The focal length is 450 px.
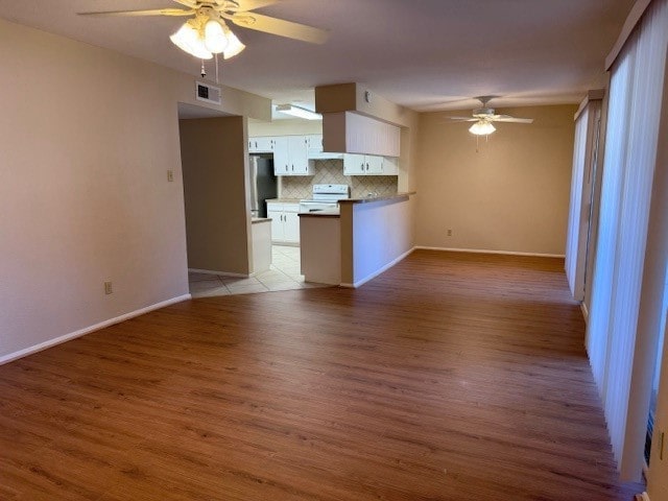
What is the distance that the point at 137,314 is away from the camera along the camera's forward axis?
175 inches

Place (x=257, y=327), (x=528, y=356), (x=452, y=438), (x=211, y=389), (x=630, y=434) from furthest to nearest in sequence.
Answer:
1. (x=257, y=327)
2. (x=528, y=356)
3. (x=211, y=389)
4. (x=452, y=438)
5. (x=630, y=434)

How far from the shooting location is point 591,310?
342 centimetres

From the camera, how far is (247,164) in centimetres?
587

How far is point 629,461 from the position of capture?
2.04 metres

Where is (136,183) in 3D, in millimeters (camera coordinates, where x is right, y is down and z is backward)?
(-1883, -641, -4324)

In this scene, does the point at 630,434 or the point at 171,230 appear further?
the point at 171,230

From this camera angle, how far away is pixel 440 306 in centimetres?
482

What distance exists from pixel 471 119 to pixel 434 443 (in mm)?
5085

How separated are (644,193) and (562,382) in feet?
5.06

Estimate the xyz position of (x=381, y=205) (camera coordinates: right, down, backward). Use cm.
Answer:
(66, -63, -632)

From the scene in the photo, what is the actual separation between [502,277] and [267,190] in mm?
4805

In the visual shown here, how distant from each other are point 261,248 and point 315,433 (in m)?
4.17

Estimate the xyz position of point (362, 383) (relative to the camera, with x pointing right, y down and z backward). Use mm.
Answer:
(192, 888, -3031)

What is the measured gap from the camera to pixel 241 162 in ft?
19.1

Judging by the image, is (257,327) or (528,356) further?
(257,327)

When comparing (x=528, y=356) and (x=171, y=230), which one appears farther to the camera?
(x=171, y=230)

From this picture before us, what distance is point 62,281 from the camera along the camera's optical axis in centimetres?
370

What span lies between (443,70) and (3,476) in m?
4.59

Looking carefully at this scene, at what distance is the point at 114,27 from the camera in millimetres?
3344

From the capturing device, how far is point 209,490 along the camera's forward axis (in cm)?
201

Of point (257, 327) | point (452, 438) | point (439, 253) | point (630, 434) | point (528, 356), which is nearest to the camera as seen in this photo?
point (630, 434)

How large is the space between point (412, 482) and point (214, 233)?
4788 mm
